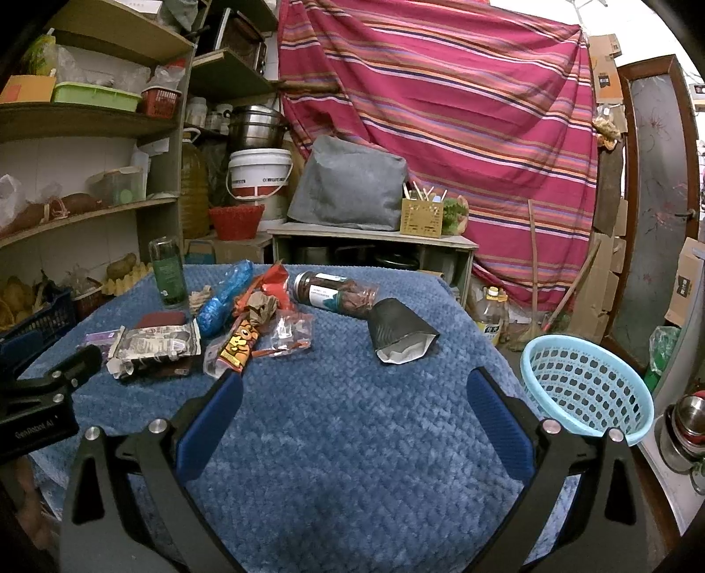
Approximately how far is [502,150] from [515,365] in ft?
3.551

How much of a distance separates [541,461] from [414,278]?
21.76 inches

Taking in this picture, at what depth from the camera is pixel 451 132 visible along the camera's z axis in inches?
43.59

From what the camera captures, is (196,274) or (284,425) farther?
(196,274)

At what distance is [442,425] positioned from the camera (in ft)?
0.713

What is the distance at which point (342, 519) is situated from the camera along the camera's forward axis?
0.132m

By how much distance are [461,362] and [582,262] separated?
5.327ft

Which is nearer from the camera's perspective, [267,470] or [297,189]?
[267,470]

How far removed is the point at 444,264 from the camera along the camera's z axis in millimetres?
1003

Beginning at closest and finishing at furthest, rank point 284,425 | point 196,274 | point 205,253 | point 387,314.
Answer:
1. point 284,425
2. point 387,314
3. point 196,274
4. point 205,253

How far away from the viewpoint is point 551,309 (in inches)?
53.04

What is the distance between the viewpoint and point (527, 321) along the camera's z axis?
4.445 feet

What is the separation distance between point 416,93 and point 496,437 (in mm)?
1415

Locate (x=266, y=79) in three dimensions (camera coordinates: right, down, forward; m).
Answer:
(-0.425, -1.019, 0.978)

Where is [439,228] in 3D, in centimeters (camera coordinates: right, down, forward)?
(30.7, -21.9, 92.7)

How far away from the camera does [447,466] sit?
0.174m

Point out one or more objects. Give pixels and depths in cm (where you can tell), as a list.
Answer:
- crushed black paper cup (399, 337): 30.1 cm
- orange snack wrapper (238, 346): 30.1 cm
- black-and-white printed wrapper (154, 342): 25.8 cm
- crumpled blue bag (220, 300): 36.2 cm
- light blue basket (586, 386)
- clear plastic bag (289, 333)

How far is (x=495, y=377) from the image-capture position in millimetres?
269
